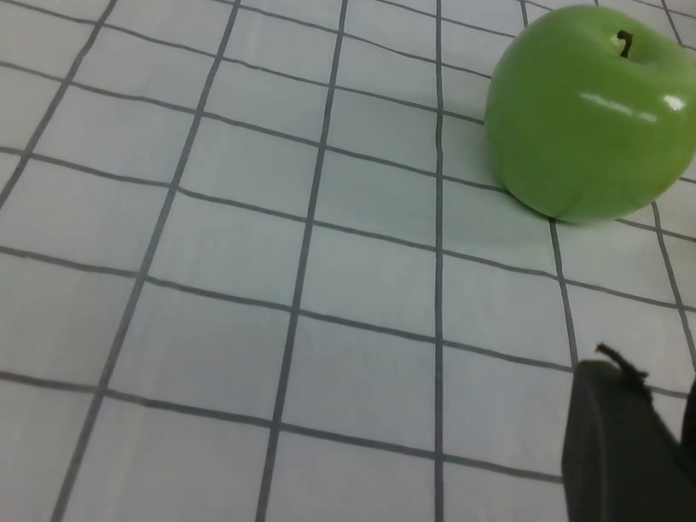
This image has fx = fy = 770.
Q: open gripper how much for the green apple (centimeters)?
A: About 7.7 centimeters
